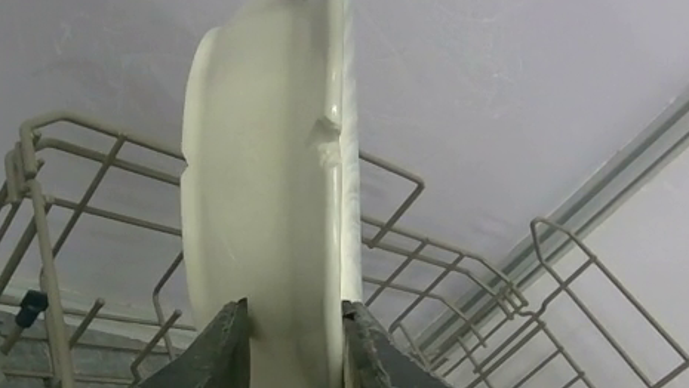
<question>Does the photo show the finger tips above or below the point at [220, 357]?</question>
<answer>Above.</answer>
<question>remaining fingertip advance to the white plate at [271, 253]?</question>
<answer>0.7 centimetres.</answer>
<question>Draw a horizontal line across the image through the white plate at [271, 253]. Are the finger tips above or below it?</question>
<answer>Below.</answer>
